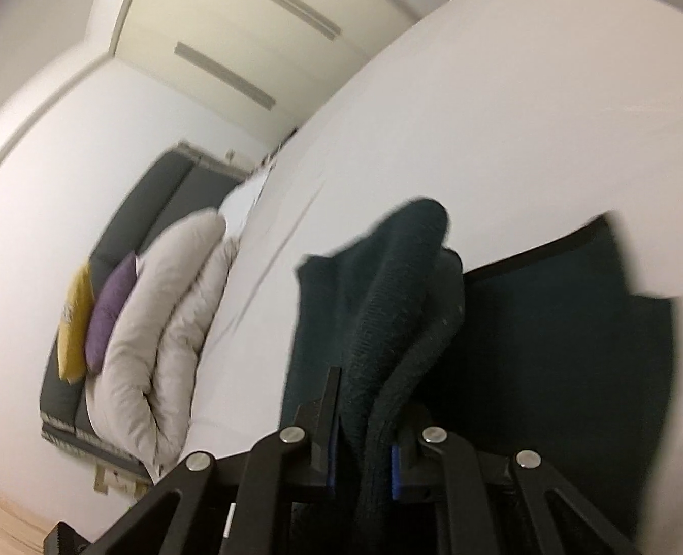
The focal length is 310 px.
1. Does the point at column 196, row 183 or the point at column 125, row 289 sit farther from the camera?
The point at column 196, row 183
2. Is the point at column 119, row 412 or the point at column 171, row 376 the nearer one?
The point at column 119, row 412
3. Of the point at column 313, row 99 and the point at column 525, row 137, which has the smaller depth?
The point at column 525, row 137
4. Distance from the point at column 196, row 183 to the point at column 313, row 99? In cm, please.
~96.9 centimeters
5. Distance, the point at column 171, row 376 to the point at column 374, row 33? In cm, please.
~198.0 centimeters
6. What's the camera depth reading for the point at column 374, row 33? In cm, please.
~145.4 centimeters
7. I want to know how far the point at column 125, row 289 is from the point at column 525, row 137. In cm, please.
~100.9 centimeters
